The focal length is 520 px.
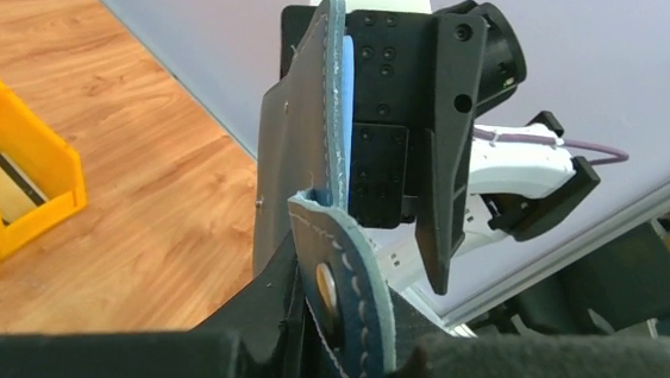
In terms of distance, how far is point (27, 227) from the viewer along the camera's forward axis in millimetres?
527

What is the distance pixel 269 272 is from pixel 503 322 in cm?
280.5

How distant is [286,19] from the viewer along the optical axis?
22.1 centimetres

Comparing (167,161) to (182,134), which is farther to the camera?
(182,134)

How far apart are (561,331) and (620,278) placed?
42.3 cm

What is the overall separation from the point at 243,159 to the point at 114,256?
0.328 m

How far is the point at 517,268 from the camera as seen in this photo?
93.5 cm

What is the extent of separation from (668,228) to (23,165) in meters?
6.736

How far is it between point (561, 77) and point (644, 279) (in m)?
2.094

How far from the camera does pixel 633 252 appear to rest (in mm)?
2564

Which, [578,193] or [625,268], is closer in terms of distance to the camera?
[578,193]

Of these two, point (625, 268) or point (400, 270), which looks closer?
point (400, 270)

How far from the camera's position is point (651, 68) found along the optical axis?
74.0 centimetres

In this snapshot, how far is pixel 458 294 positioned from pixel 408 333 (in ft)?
3.159

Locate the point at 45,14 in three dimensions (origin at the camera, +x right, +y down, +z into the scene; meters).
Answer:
(-0.448, -0.270, 0.780)

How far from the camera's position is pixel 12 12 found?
2.425 ft

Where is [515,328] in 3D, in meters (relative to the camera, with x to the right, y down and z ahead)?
(0.938, 0.724, 2.679)

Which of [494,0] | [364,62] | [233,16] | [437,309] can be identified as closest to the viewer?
[364,62]

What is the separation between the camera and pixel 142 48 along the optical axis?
0.895 metres

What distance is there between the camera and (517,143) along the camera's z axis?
1.562 ft

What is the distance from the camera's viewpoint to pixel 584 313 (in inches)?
94.02

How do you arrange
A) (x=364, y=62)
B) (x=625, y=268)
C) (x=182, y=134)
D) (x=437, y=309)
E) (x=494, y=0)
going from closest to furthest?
(x=364, y=62) < (x=494, y=0) < (x=182, y=134) < (x=437, y=309) < (x=625, y=268)

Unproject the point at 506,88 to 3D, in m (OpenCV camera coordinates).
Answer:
(0.106, -0.063, 0.318)
